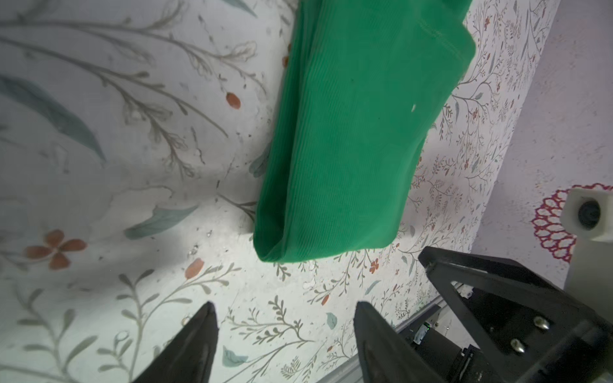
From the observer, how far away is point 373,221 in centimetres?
15.6

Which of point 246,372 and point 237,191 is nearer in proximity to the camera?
point 237,191

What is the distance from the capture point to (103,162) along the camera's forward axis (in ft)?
0.256

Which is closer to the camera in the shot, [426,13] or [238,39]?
[238,39]

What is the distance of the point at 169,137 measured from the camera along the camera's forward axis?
9.1 centimetres

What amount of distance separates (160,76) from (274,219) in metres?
0.082

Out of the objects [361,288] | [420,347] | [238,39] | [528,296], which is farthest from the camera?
[420,347]

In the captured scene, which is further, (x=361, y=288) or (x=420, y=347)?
(x=420, y=347)

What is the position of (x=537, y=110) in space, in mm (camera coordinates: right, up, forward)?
(545, 180, 561)

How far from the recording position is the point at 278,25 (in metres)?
0.111

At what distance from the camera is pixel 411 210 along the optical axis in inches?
11.07

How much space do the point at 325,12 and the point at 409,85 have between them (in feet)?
0.236

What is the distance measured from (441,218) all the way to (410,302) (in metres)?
0.141

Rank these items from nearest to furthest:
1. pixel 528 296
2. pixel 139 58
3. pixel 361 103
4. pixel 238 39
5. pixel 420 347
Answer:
pixel 139 58 → pixel 238 39 → pixel 361 103 → pixel 528 296 → pixel 420 347

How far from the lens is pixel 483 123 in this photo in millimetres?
381

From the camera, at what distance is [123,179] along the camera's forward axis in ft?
0.275

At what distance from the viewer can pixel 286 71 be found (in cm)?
12.0

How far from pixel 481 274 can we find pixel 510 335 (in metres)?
0.041

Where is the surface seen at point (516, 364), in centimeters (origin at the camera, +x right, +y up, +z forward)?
(13.9, -10.8, 15.7)

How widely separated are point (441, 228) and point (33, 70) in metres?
0.451

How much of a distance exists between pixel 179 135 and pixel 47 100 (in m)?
0.041

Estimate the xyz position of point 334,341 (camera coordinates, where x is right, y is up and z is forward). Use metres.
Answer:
(0.029, -0.152, 0.240)

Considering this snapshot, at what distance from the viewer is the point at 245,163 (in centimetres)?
11.7
